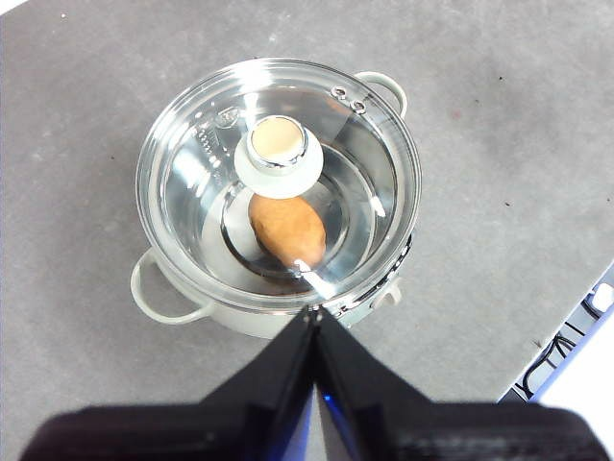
- which one is more distant the potato at (286, 230) or the surface at (105, 115)
- The surface at (105, 115)
- Taking 0.9 m as the threshold, is the surface at (147, 191) beyond it from the camera? Reply YES or NO.
- NO
- How far is the lid at (277, 181) from me, looking through this camera?
- Around 0.332 m
- what is distance of the surface at (564, 77) to the camera
- Around 0.586 m
- i need the depth for the surface at (241, 152)
- Around 0.347 m
- i need the depth for the surface at (587, 240)
- Around 0.506 m
